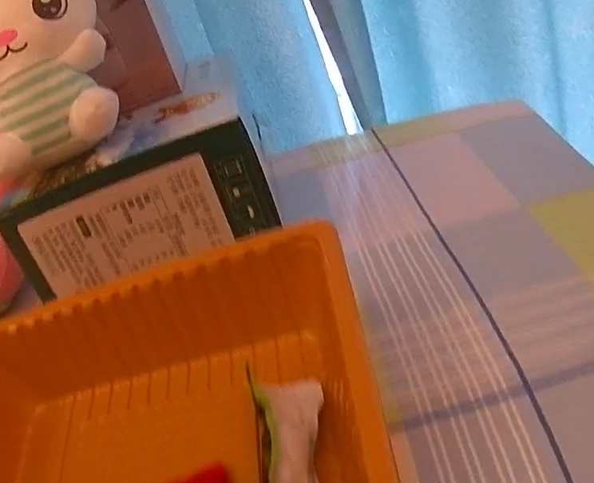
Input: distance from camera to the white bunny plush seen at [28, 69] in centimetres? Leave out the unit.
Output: 39.9
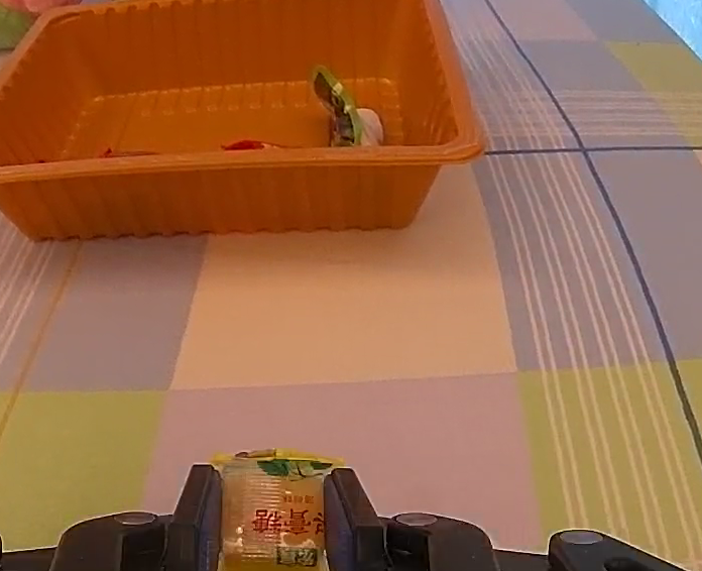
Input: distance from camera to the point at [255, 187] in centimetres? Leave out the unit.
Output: 35.4
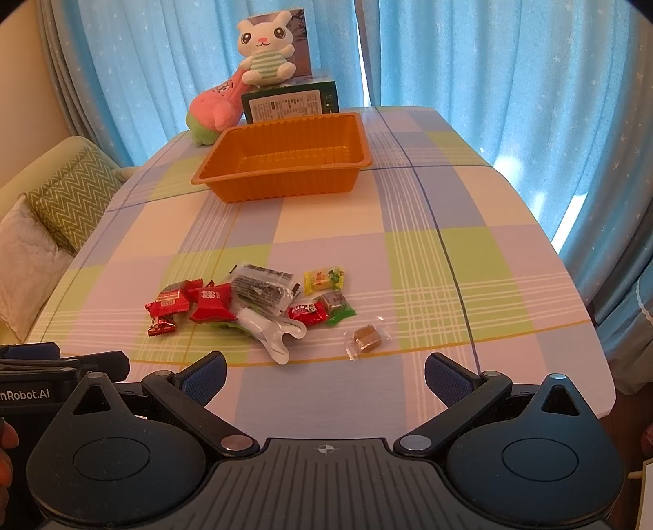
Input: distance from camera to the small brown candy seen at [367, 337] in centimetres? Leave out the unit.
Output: 27.6
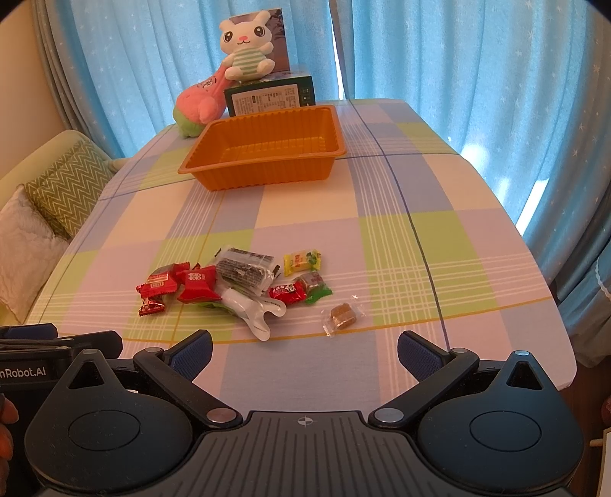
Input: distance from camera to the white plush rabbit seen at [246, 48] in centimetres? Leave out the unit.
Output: 50.1
